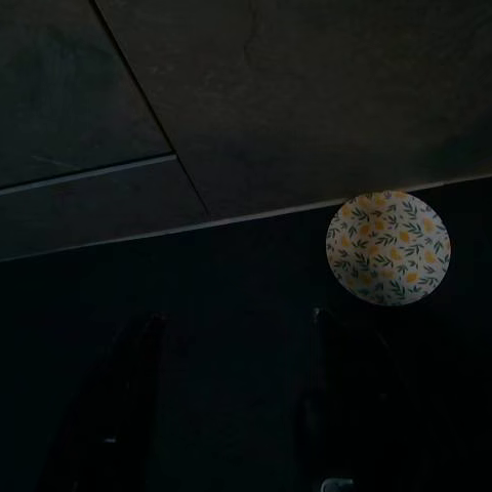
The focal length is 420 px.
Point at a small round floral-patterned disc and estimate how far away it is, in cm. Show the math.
Position in the image: (387, 243)
Edges: (326, 248), (450, 248)
Size in pixels = 450 - 326 = 124 px
True size ≈ 19.2 cm
Distance = focal length · true size / size in pixels = 420 · 19.2 / 124 = 65.0 cm
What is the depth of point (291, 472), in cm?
64.0
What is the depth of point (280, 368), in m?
0.67
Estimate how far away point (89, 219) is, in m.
0.56
